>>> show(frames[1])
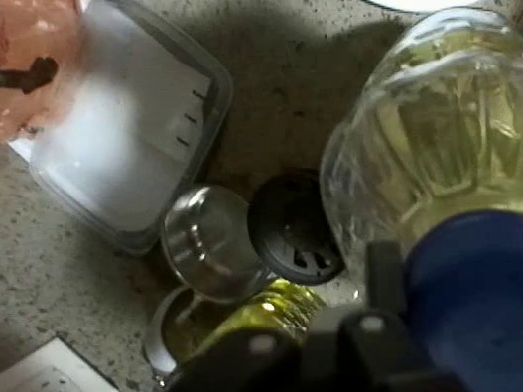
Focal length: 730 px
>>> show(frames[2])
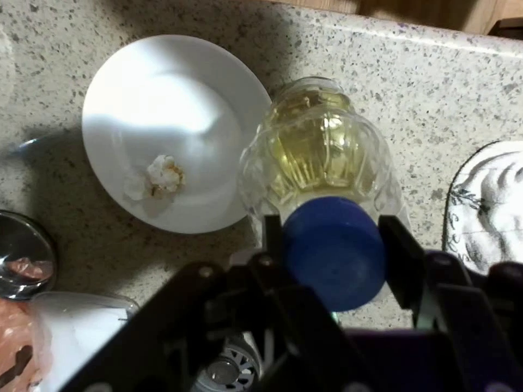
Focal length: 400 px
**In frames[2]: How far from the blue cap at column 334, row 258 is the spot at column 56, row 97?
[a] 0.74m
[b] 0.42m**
b

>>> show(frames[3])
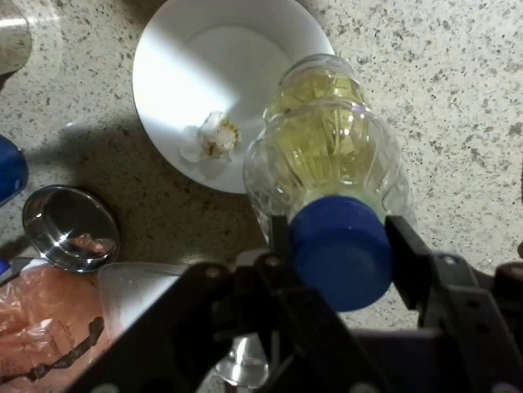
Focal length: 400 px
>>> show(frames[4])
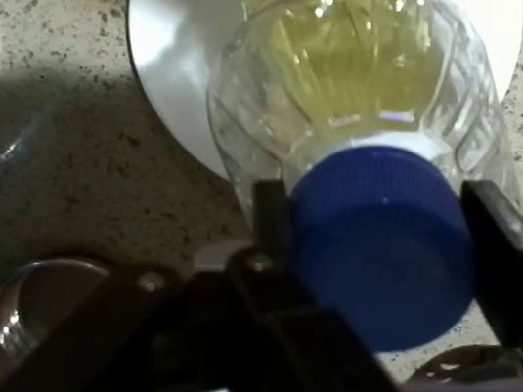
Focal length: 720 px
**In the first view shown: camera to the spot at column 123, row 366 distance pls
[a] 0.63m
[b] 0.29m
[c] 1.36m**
a

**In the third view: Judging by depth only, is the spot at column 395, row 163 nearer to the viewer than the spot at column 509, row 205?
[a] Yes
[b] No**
a

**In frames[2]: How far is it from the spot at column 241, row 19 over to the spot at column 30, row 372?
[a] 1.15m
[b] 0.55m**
b

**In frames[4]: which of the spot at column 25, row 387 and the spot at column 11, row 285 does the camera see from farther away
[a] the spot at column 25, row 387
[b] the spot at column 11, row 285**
b

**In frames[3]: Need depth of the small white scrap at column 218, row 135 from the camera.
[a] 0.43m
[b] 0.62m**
a

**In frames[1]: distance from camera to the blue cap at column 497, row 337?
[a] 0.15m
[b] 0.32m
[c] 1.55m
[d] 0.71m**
a

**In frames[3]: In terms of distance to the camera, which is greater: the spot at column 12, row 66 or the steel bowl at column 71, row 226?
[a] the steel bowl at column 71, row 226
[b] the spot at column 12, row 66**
a

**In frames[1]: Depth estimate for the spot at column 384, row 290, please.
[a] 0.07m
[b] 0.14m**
b

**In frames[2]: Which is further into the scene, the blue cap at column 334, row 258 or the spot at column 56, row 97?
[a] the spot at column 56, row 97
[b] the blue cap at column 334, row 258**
a

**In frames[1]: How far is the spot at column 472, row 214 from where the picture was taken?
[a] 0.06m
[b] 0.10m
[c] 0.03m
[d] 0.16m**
d

